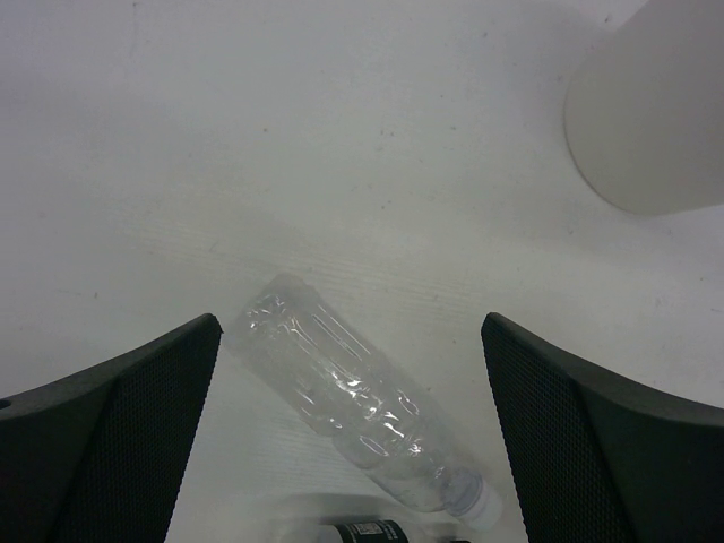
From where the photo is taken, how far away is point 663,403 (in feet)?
0.250

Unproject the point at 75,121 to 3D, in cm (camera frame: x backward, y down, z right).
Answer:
(-28.6, -10.1, -19.3)

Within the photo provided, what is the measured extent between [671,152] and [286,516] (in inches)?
13.83

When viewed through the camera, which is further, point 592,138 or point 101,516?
point 592,138

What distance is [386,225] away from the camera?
1.070ft

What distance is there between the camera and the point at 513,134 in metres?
0.359

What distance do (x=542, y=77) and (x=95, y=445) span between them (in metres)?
0.404

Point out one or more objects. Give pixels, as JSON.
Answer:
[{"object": "long clear bottle", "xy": [350, 408]}]

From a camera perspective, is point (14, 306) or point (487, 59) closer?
point (14, 306)

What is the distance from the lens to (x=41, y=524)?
0.070m

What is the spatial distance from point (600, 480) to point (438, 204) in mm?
274

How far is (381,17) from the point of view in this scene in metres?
0.344

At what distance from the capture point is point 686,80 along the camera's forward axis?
0.853 feet

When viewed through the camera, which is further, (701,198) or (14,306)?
(701,198)

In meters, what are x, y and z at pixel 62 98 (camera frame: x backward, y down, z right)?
(-0.286, -0.116, -0.202)

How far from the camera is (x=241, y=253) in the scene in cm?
30.1

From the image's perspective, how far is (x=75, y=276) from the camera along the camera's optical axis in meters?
0.276

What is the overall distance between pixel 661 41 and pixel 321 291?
27.1 centimetres
